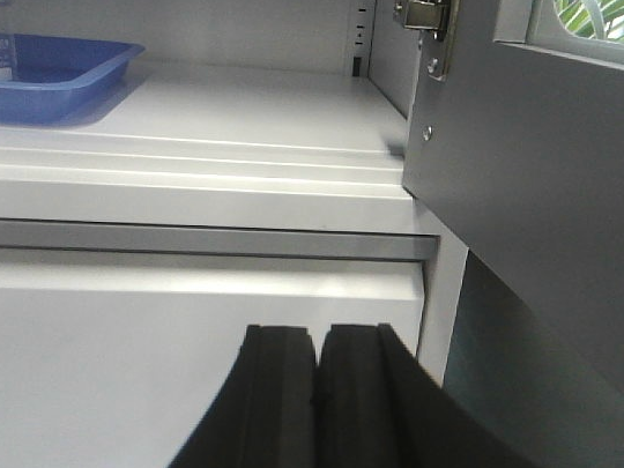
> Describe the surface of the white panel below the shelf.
plain and smooth, no pattern
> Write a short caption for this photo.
A dark gripper points toward a white cabinet with an open grey door and a blue tray on its shelf.
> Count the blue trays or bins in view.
There is one blue tray in view.
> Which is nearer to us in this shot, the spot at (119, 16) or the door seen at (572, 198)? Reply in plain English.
Measured from the camera, the closer of the spot at (119, 16) and the door seen at (572, 198) is the door seen at (572, 198).
